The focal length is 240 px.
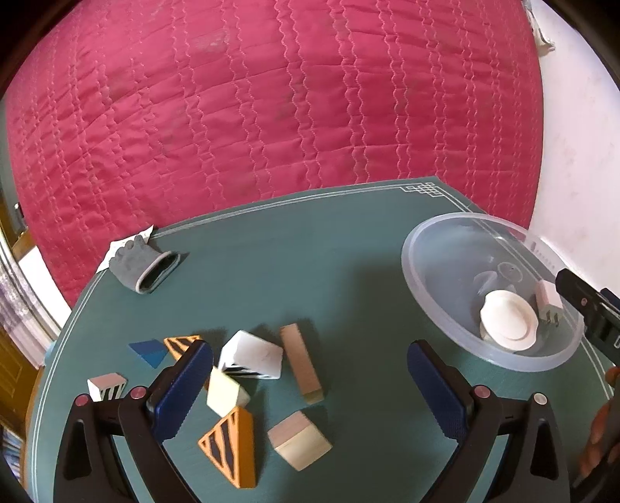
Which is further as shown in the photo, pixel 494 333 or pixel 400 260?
pixel 400 260

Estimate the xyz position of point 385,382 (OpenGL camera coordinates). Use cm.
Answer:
(5.5, -8.2, -15.7)

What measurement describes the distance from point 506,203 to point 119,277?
93.7 cm

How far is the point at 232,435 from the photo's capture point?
0.374 ft

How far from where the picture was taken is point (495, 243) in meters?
0.24

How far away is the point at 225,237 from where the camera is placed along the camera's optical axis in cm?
35.6

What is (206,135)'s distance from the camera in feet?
1.18

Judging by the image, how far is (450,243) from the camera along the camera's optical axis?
25.1 cm

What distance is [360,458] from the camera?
0.384ft

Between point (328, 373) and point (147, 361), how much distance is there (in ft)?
0.56

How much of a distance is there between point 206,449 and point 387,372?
0.14 m

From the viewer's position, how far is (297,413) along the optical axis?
0.478ft

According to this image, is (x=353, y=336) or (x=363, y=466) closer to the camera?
(x=363, y=466)

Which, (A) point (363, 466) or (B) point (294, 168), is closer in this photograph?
(A) point (363, 466)

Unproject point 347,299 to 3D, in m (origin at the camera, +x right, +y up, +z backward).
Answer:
(0.035, -0.027, -0.228)

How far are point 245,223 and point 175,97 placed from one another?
0.29 metres

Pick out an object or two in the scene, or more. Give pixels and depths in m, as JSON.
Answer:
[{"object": "long wooden block", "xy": [301, 364], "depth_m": 0.152}, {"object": "green mat", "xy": [271, 271], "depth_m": 0.276}]

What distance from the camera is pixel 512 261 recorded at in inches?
8.75
